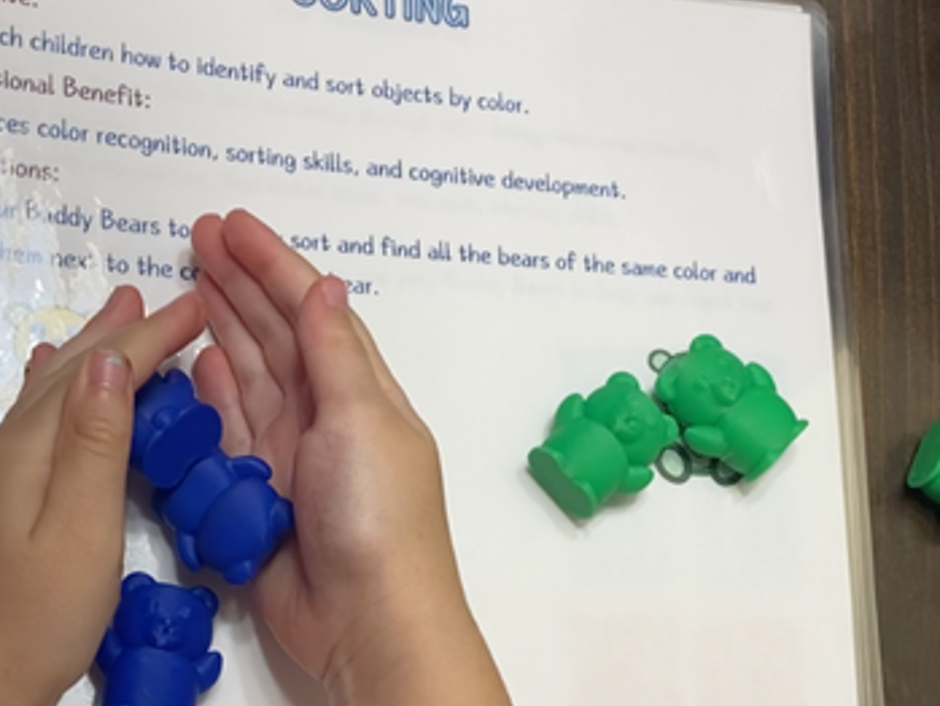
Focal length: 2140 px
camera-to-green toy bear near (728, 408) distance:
435 millimetres
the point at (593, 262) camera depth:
448 millimetres
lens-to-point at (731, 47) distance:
467 millimetres
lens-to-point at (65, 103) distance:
427 millimetres
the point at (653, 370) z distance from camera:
446 millimetres
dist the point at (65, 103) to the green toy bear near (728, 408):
147 millimetres
